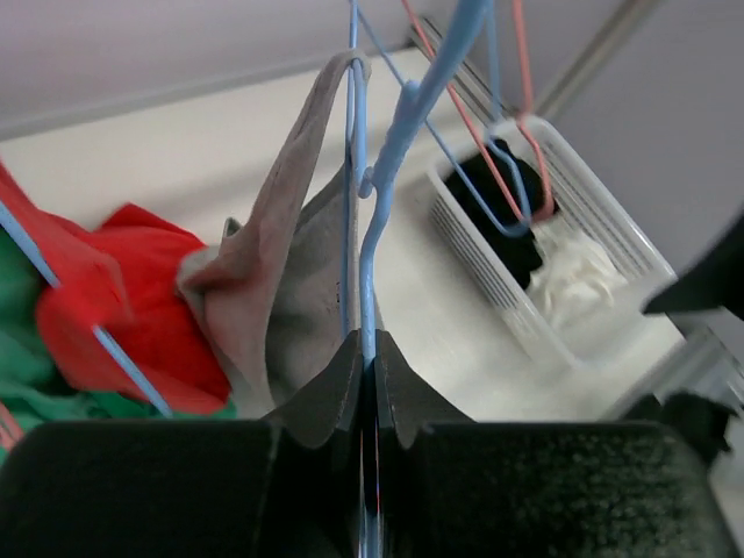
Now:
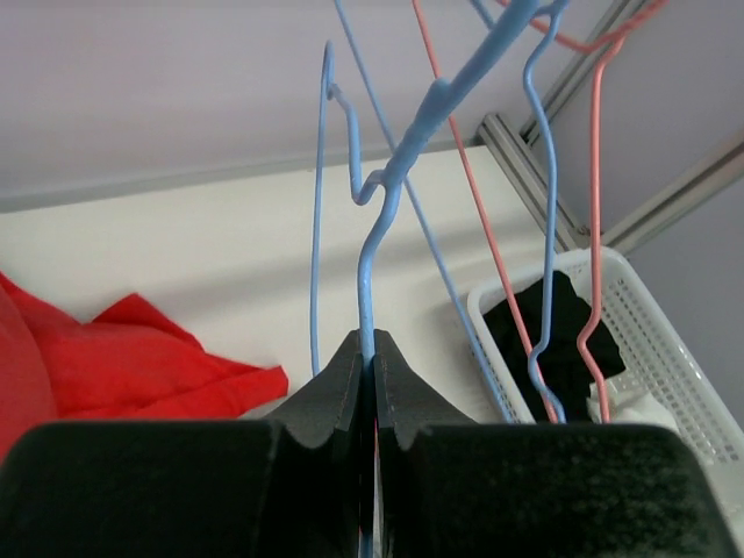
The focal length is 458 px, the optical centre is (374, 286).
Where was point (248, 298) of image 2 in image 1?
[234, 196]
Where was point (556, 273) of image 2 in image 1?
[497, 143]
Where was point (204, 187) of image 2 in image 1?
[170, 106]
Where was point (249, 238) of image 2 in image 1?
[223, 147]
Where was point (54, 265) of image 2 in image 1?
[48, 186]
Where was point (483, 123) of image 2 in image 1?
[413, 27]
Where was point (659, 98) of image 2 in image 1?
out of view
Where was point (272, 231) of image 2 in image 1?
[242, 139]
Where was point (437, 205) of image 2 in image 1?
[384, 103]
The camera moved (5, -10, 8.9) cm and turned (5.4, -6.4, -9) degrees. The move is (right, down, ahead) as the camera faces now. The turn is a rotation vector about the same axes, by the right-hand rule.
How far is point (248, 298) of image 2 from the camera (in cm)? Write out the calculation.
In image 1: (234, 196)
Lens distortion: small
With the camera's turn undone = (234, 196) rotated by (-5.4, 6.4, 9) degrees = (302, 226)
Shift in y = 226 - 298 = -72 px
Pixels from centre = 226 - 286 = -60 px
Depth = (focal length * move down - pixels from centre * move ahead) / shift = (458 * (-10) - (-60) * 8.9) / (-72) = (-4580 - (-534)) / (-72) = -4046 / (-72) = 56.2 cm
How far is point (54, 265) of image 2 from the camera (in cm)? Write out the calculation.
In image 1: (48, 186)
Lens distortion: small
With the camera's turn undone = (48, 186) rotated by (-5.4, 6.4, 9) degrees = (139, 194)
Shift in x = 139 - 54 = 85 px
Pixels from centre = 139 - 374 = -235 px
Depth = (focal length * move right - pixels from centre * move ahead) / shift = (458 * 5 - (-235) * 8.9) / 85 = (2290 - (-2091.5)) / 85 = 4381.5 / 85 = 51.5 cm
